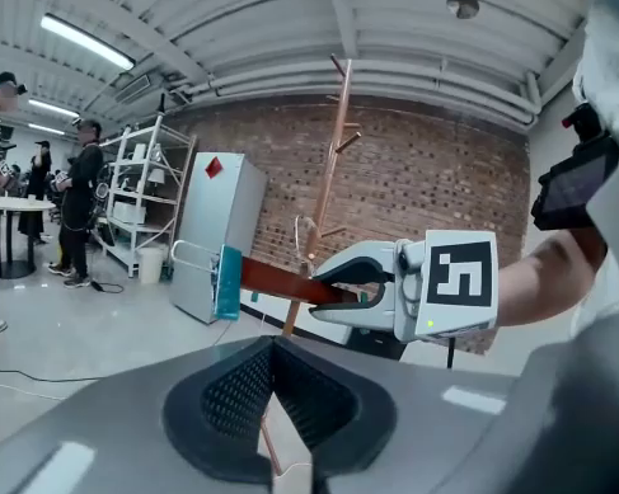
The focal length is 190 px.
Question: distance camera the spot at pixel (x=348, y=260)
Answer: approx. 0.8ft

Question: Need depth of the brick wall located at (x=436, y=184) from the camera. Answer "None" if you can't see it.
Answer: approx. 5.1ft

